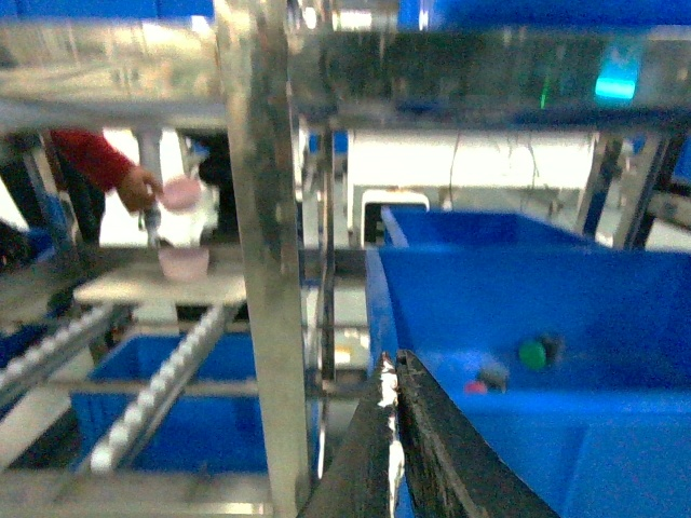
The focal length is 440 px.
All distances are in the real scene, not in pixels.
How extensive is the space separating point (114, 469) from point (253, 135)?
1.402 feet

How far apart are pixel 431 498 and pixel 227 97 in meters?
0.23

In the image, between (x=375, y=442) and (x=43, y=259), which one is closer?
(x=375, y=442)

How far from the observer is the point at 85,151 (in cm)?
98.3

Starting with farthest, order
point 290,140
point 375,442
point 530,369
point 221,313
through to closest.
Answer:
point 221,313 → point 530,369 → point 290,140 → point 375,442

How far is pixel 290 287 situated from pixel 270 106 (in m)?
0.12

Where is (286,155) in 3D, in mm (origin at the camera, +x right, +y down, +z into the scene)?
(-40, -67, 257)

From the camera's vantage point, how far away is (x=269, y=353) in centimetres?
32.0

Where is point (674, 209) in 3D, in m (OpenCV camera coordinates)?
(0.651, -0.122, 0.884)

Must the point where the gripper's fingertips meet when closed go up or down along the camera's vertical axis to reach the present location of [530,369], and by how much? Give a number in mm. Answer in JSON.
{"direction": "down", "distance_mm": 121}

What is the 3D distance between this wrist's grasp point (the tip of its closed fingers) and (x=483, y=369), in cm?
51.0

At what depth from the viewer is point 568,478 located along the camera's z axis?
0.31 metres

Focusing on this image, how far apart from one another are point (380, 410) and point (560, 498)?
0.32 metres

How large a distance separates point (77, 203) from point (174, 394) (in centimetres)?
73.0

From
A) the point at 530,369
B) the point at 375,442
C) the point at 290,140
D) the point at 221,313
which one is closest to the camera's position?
the point at 375,442

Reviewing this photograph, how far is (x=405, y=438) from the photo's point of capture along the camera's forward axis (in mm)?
89

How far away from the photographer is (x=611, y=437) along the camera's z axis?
30.2cm

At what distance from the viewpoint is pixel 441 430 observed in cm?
7.3

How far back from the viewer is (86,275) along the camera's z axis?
1.09 metres

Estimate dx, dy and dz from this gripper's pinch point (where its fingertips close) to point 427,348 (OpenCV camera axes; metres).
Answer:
(0.100, 0.098, 0.565)

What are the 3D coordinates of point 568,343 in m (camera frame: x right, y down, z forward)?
(0.326, 0.114, 0.666)

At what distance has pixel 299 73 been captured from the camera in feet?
0.77

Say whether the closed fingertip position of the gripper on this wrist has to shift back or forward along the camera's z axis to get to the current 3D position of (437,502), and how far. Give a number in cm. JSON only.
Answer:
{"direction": "back", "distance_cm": 2.7}

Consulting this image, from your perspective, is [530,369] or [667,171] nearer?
[530,369]

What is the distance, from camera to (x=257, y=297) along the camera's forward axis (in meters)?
0.30

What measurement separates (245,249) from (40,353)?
61.9 centimetres

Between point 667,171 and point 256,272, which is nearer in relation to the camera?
point 256,272
